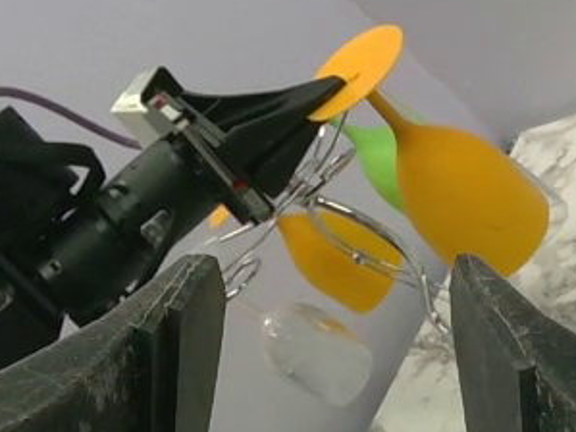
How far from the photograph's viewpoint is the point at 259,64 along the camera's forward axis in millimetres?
976

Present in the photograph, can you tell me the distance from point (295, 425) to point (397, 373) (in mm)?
152

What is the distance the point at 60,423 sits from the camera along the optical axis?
7.6cm

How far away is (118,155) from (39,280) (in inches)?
17.87

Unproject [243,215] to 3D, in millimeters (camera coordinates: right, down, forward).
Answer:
(-25, -1, 454)

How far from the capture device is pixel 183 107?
477mm

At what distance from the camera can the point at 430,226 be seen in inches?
19.10

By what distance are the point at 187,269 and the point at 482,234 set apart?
37.2cm

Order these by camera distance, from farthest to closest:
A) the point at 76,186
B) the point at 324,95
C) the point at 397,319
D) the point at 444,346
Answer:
the point at 397,319 → the point at 444,346 → the point at 76,186 → the point at 324,95

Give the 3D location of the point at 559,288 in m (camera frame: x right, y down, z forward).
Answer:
(0.287, 0.077, 0.780)

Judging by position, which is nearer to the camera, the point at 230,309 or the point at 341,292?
the point at 341,292

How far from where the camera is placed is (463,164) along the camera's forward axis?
46.8cm

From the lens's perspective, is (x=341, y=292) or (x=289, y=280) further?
(x=289, y=280)

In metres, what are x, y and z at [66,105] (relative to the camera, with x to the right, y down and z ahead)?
(-0.248, -0.126, 0.872)

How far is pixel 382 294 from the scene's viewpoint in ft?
2.267

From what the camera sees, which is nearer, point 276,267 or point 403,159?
point 403,159

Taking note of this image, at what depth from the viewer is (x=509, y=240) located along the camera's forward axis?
0.484 m

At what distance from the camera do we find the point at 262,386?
923 mm

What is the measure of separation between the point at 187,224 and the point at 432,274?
626 mm

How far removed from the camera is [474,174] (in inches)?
18.52

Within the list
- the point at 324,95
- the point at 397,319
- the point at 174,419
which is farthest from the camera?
the point at 397,319

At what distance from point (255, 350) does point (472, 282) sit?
0.819m

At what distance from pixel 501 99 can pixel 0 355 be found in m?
0.804
